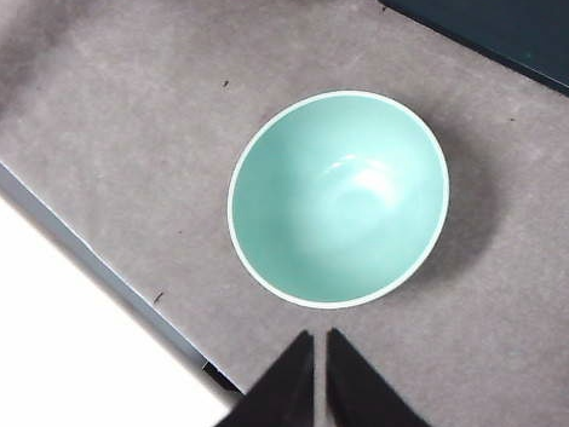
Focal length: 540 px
Prompt: For the surface at (x=431, y=422) and the surface at (x=22, y=394), which is farther from the camera?
Response: The surface at (x=22, y=394)

Prompt: Say how far the surface at (x=431, y=422) is from the surface at (x=426, y=82). Roughly is fine. Say it as you would aloud.
Response: Twenty centimetres

Prompt: Depth check: is the surface at (x=412, y=232) in front of the surface at (x=144, y=154) from the camera's point of view?
Response: Yes

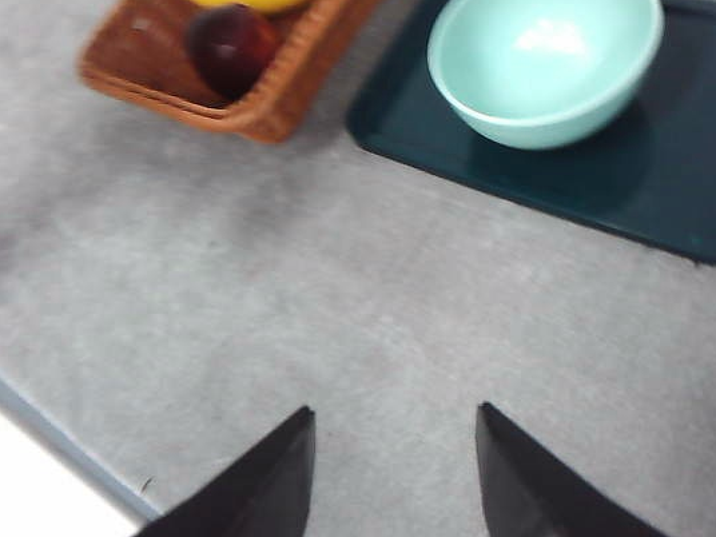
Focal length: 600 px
Prompt: For the surface at (x=648, y=357) and the surface at (x=326, y=294), which is farther from the camera?
Response: The surface at (x=326, y=294)

Prompt: Say how far the surface at (x=648, y=357) is from the surface at (x=624, y=261). Roughly is fine. Say it as you would aloud.
Response: Five centimetres

Prompt: Depth check: is the surface at (x=306, y=185) in front of the surface at (x=163, y=504) from the camera's point of view?
Response: No

